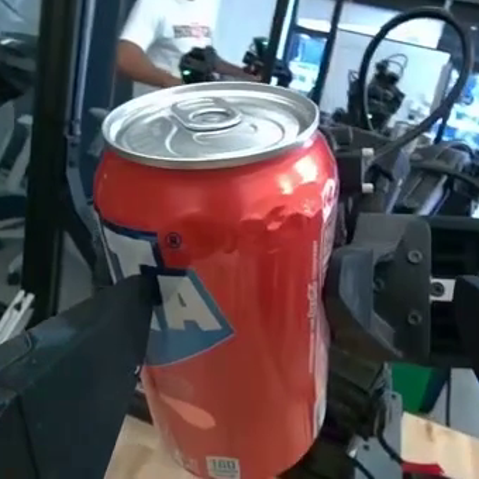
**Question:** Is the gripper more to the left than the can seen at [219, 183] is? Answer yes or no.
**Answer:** No.

